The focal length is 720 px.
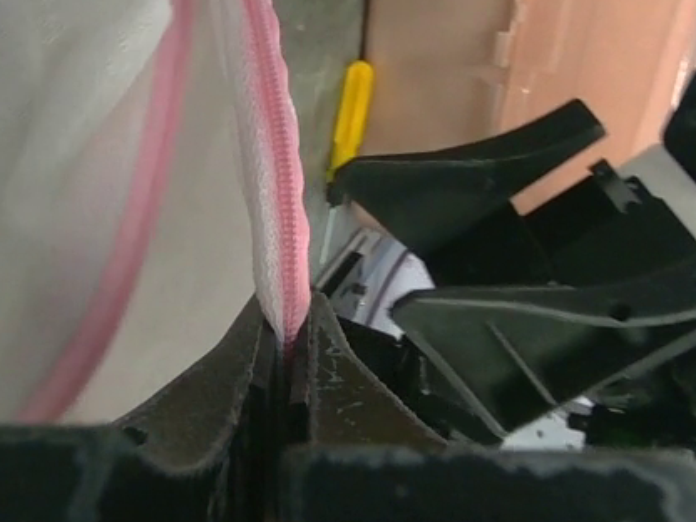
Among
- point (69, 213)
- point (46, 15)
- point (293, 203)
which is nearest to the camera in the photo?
point (293, 203)

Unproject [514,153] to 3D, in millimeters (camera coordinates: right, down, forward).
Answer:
(70, -46, 305)

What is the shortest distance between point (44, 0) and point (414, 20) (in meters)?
0.297

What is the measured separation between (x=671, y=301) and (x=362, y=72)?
0.938 feet

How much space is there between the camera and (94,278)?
0.234 meters

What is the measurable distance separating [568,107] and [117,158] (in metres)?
0.196

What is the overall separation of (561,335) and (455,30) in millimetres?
249

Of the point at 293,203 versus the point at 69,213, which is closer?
the point at 293,203

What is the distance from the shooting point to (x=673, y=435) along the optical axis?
1.239 feet

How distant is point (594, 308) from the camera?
0.830 feet

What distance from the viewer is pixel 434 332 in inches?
9.80

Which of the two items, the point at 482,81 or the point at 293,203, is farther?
the point at 482,81

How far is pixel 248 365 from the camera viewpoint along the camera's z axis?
0.100 meters

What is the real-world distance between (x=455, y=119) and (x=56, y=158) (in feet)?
1.006

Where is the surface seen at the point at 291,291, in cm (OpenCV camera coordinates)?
(-0.9, 0.5, 12.1)

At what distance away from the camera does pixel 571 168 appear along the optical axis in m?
0.471

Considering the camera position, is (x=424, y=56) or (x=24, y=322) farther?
(x=424, y=56)

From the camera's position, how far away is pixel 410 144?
50.5 cm

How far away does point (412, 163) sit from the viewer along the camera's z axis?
289mm

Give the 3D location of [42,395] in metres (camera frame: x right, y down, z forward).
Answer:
(-0.100, 0.044, 0.235)

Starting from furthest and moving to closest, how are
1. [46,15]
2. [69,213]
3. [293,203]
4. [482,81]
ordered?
1. [482,81]
2. [69,213]
3. [46,15]
4. [293,203]

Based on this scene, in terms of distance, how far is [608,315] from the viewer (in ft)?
0.825

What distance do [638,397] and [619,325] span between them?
132 mm
